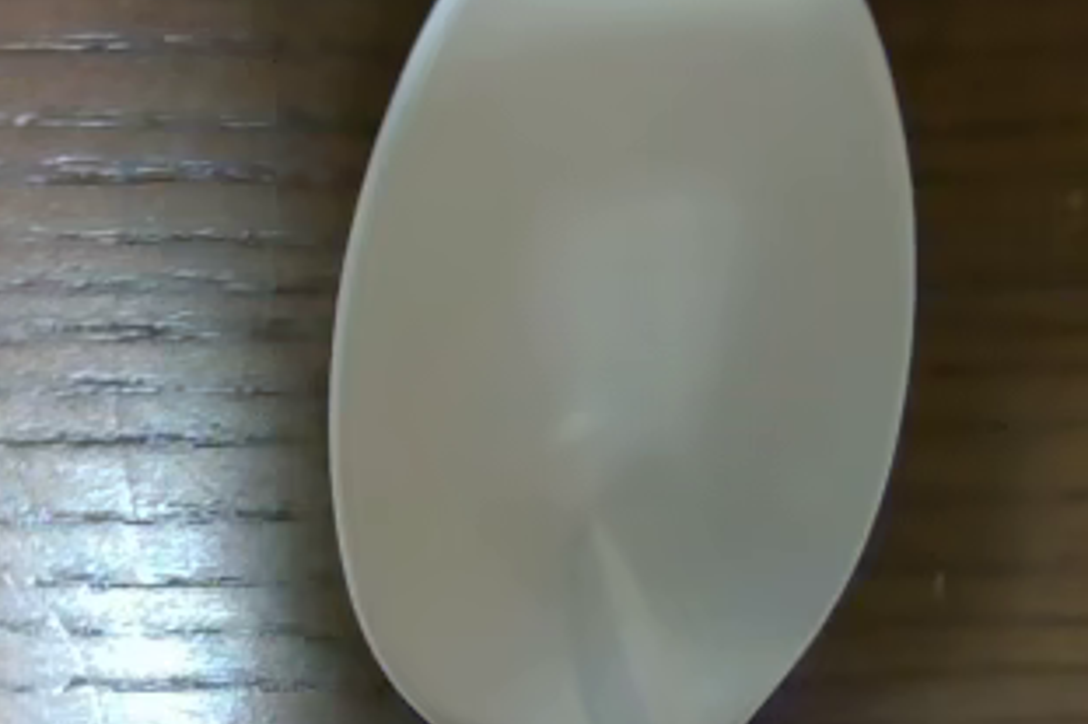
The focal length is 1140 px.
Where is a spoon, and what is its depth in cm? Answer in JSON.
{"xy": [631, 274], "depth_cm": 7.6}
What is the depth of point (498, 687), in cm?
8.8
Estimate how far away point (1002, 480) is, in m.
0.086
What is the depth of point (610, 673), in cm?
8.7
